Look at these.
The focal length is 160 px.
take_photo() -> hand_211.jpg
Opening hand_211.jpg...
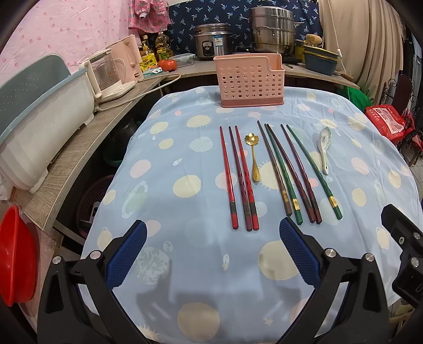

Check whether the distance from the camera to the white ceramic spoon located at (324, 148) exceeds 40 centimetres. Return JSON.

{"estimate": false}

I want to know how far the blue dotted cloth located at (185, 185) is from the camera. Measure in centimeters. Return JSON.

{"estimate_cm": 26.5}

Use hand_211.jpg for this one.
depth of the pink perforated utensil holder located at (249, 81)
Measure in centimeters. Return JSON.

{"estimate_cm": 37.4}

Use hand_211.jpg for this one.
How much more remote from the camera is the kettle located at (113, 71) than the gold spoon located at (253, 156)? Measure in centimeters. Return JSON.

{"estimate_cm": 19.0}

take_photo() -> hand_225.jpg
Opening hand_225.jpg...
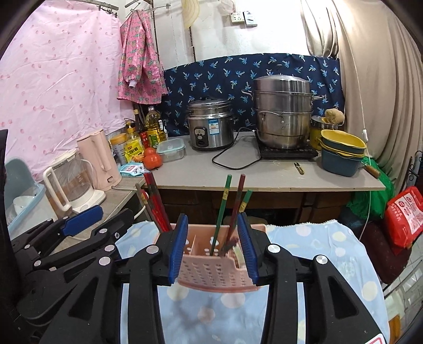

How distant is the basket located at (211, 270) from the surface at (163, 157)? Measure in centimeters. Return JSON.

{"estimate_cm": 65.4}

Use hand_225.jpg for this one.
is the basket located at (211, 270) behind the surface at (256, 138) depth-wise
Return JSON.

{"estimate": false}

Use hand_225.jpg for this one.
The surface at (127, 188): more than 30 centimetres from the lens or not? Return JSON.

{"estimate": true}

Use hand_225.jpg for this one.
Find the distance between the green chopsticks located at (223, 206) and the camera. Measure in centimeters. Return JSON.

{"estimate_cm": 25.9}

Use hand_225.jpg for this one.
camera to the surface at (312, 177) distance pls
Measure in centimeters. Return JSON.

{"estimate_cm": 56.0}

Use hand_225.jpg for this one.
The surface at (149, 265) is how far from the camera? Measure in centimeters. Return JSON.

{"estimate_cm": 6.5}

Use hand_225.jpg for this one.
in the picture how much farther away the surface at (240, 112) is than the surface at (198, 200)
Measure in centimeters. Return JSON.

{"estimate_cm": 21.3}

